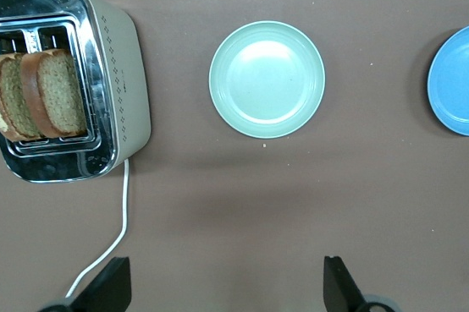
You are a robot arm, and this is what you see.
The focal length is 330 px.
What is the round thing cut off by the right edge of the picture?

It looks like a blue plate.

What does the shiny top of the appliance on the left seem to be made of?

It seems to be made of polished metal.

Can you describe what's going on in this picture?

A light-coloured toaster with slices of bread in its slots sits at the left of a plain grey-brown surface, with a white cord trailing from it. A pale green plate lies near the top middle, and part of a blue plate shows at the right edge. Two dark gripper fingers poke in from the bottom.

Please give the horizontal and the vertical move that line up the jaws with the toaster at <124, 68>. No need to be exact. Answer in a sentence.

For the TCP to aim directly at the toaster at <124, 68>, the required in-plane correction is 17 cm left and 14 cm up.

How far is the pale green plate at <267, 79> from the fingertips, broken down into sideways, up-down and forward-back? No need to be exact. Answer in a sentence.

The hand-frame displacement from the fingertips to the pale green plate at <267, 79> is 4 cm right, 13 cm up and 43 cm forward.

